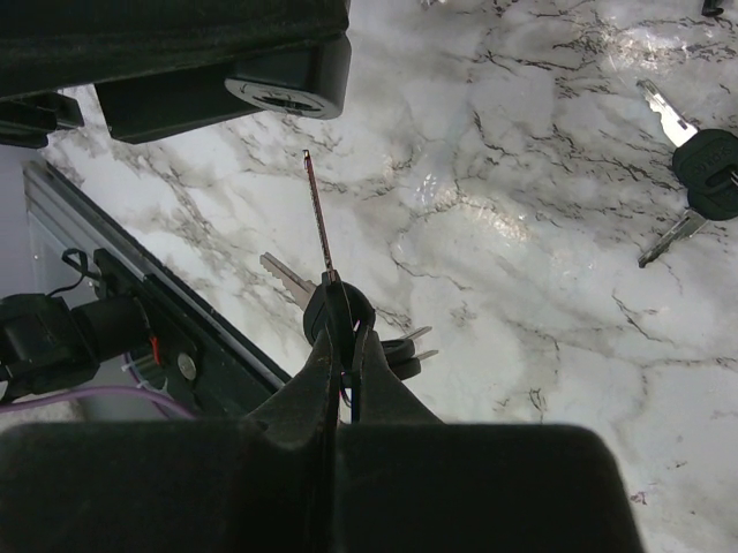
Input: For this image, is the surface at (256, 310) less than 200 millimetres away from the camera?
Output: No.
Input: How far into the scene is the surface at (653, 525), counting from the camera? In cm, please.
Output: 23.3 centimetres.
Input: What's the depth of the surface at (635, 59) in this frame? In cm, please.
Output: 18.4 centimetres.
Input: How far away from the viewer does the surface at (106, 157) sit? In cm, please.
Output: 46.0 centimetres.
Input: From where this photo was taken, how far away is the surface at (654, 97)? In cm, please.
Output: 18.3 centimetres.
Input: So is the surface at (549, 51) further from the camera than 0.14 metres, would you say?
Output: Yes.
